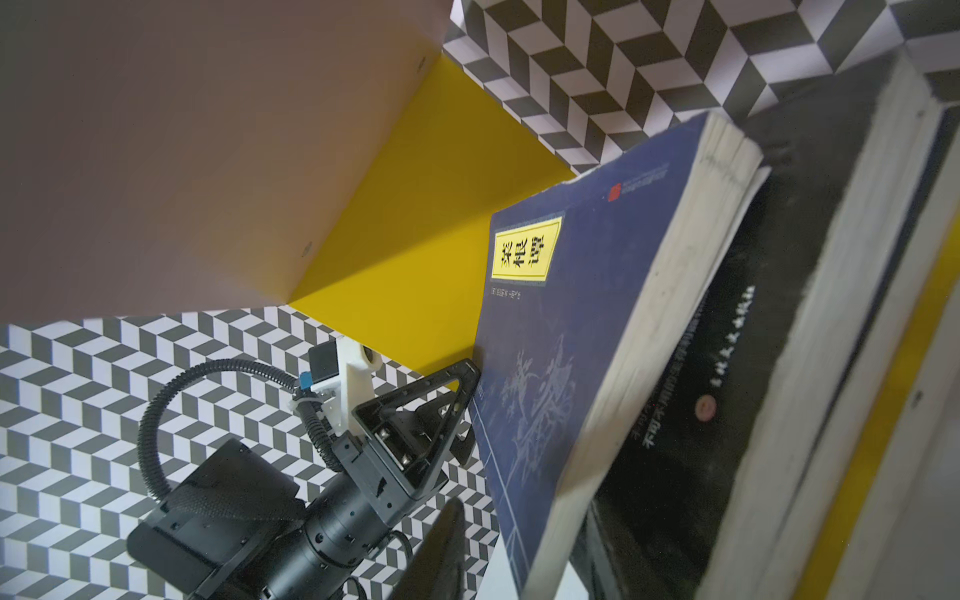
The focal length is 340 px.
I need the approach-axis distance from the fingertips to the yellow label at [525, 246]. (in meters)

Around 0.106 meters.

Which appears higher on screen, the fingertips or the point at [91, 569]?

The fingertips.

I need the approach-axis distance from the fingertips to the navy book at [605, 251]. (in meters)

Around 0.030 meters.

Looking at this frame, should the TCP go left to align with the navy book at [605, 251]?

No.

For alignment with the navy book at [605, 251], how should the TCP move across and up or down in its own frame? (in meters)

0.033 meters right and 0.058 meters up.

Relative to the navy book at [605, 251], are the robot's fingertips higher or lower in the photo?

Lower.

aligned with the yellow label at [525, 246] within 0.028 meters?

No.

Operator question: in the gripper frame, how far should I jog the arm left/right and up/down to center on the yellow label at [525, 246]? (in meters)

0.019 meters right and 0.035 meters up.

